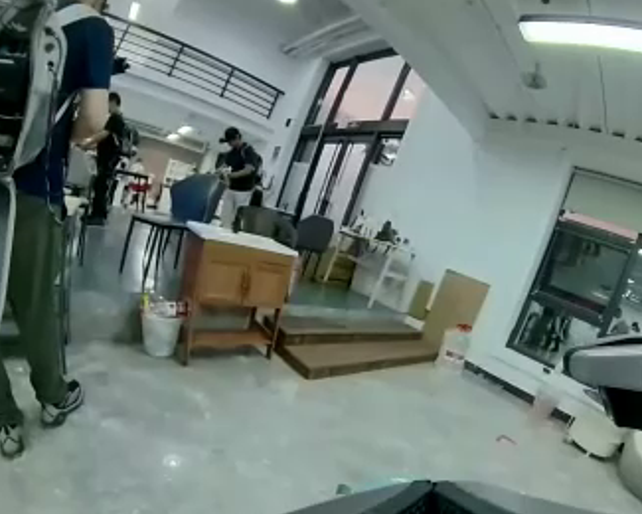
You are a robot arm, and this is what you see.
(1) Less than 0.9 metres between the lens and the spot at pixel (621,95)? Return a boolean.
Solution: false
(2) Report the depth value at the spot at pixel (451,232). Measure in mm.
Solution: roughly 3571 millimetres
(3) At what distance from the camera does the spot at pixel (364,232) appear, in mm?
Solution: roughly 3683 millimetres
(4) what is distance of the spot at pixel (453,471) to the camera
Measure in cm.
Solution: roughly 124.0 centimetres
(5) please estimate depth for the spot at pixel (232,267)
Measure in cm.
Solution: roughly 187.7 centimetres
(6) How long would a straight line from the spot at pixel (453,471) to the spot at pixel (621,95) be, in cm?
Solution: roughly 342.0 centimetres
